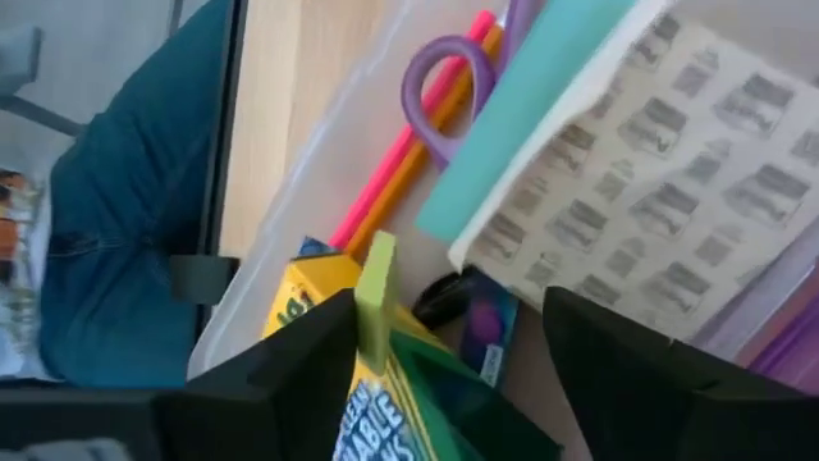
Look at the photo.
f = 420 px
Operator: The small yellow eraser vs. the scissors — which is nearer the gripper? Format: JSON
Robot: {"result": "small yellow eraser"}
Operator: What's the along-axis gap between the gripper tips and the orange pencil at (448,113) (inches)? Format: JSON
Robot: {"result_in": 2.6}
